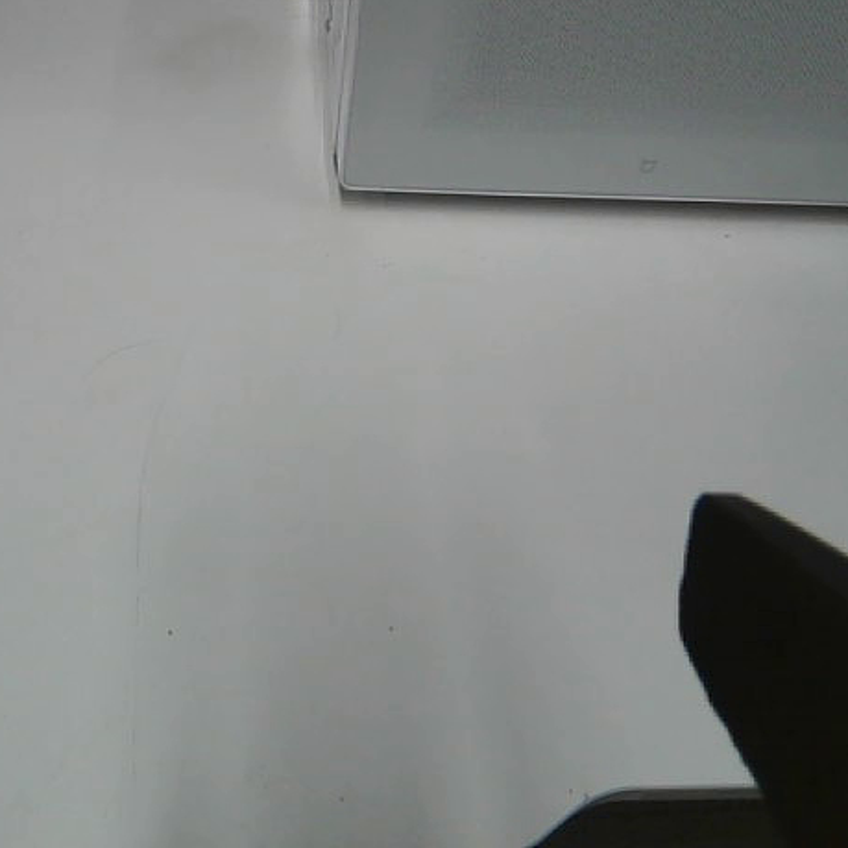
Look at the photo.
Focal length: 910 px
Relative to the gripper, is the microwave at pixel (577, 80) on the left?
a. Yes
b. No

b

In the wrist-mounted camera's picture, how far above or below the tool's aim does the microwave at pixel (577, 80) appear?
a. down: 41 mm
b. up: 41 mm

b

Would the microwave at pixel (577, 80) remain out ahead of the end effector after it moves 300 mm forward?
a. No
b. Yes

b

